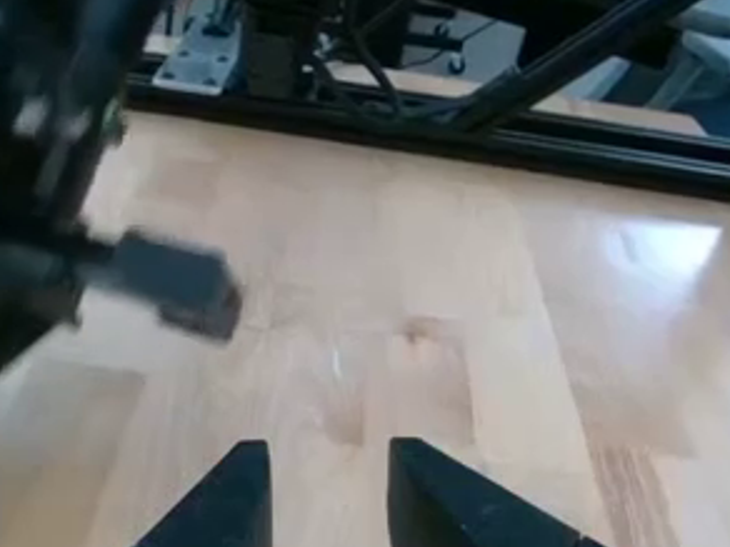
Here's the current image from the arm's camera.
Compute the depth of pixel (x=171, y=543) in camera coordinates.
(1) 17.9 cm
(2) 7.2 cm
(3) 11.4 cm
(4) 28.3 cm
2
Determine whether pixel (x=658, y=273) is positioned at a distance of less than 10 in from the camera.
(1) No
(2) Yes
1
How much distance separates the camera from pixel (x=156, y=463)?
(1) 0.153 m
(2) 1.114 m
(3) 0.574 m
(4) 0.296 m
4
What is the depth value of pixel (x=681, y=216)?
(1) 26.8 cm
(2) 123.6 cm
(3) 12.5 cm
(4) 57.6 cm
4
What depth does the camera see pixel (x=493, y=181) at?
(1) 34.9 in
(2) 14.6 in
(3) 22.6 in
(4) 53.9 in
3
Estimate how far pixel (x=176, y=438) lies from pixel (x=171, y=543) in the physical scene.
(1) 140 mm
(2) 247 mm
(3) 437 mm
2
